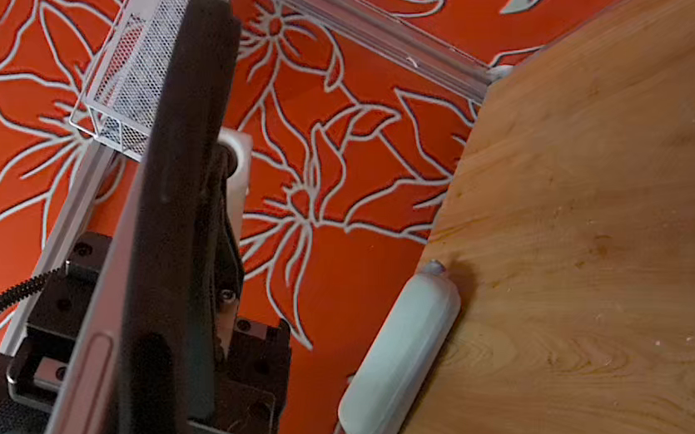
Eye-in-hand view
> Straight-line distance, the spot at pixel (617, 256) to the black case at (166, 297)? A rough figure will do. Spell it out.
seventeen inches
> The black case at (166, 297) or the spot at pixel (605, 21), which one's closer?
the black case at (166, 297)
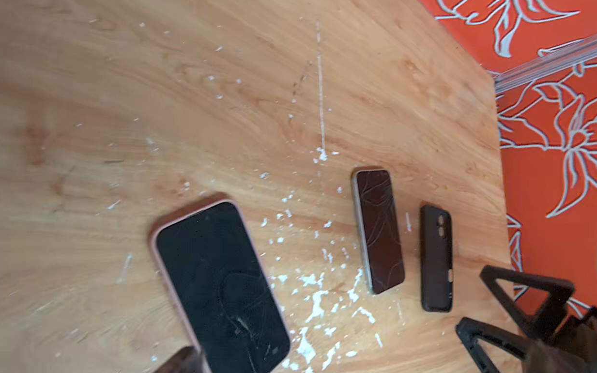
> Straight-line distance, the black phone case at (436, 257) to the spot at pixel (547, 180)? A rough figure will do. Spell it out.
seventeen inches
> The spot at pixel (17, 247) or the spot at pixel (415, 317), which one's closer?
the spot at pixel (17, 247)
